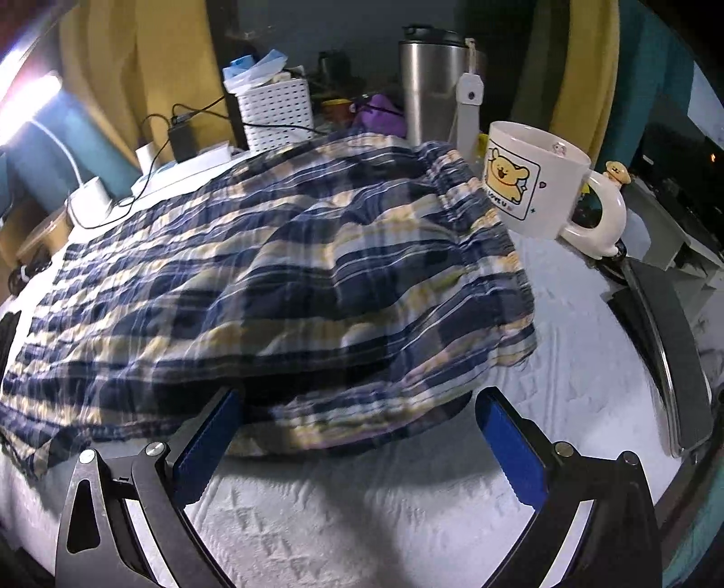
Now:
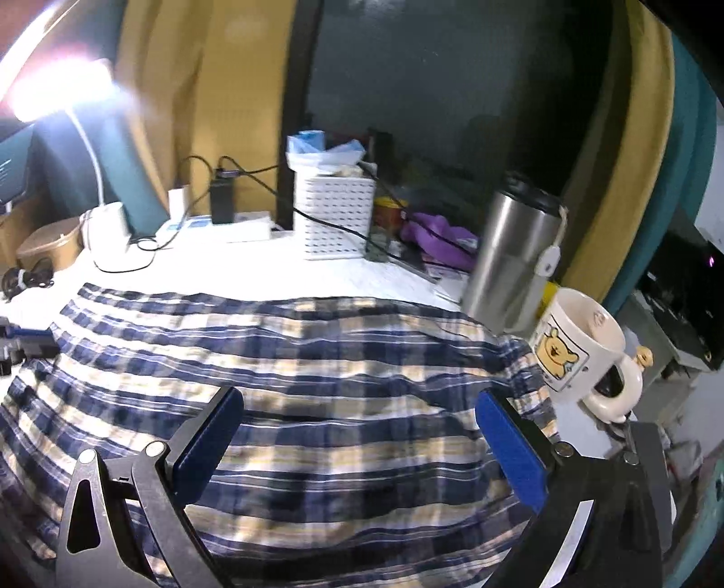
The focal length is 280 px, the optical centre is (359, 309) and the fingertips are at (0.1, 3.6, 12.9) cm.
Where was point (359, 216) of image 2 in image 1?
[299, 113]
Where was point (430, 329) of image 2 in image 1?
[340, 150]
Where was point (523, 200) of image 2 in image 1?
[429, 41]
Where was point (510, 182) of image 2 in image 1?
[409, 32]
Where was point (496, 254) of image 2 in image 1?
[420, 98]
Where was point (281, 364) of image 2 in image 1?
[225, 218]
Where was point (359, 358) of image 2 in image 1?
[290, 196]
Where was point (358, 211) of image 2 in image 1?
[297, 109]
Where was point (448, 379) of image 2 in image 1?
[367, 192]
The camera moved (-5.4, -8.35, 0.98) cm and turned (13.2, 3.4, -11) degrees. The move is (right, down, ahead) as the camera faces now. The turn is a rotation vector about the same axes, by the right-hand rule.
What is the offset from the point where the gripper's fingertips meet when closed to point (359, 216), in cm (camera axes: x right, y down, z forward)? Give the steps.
In image 1: (299, 113)
Lens distortion: too large to triangulate
Estimated depth ≈ 34.3 cm
Right of the camera ≈ 0.0 cm
Down from the camera ≈ -11.8 cm
Offset = (right, down, depth) - fingertips = (0.0, -11.8, 34.3) - (0.1, 3.6, 12.9) = (-0.1, -15.4, 21.4) cm
If I closed now, would that point be between the fingertips? no
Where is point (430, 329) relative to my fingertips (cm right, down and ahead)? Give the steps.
In image 1: (340, 150)
Lens distortion: too large to triangulate
Estimated depth ≈ 19.0 cm
Right of the camera = (x - centre x) * depth / focal length = (430 - 359) * 19.0 / 280 = 4.8 cm
Down from the camera = (y - centre y) * depth / focal length = (329 - 309) * 19.0 / 280 = 1.4 cm
Offset = (right, down, depth) - fingertips = (4.8, 1.4, 19.0) - (0.1, 3.6, 12.9) = (4.7, -2.2, 6.1) cm
If I closed now, would that point be between the fingertips? no
